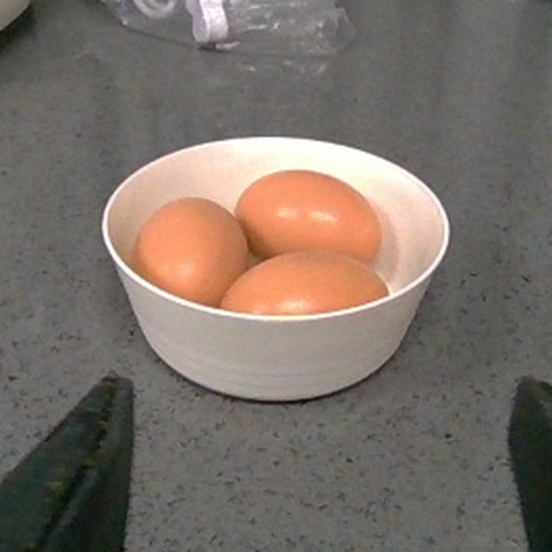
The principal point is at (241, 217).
Report x, y, z in inches for the brown egg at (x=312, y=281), relative to the camera, with axes x right, y down, z forward.

(0.9, 0.8, 10.1)

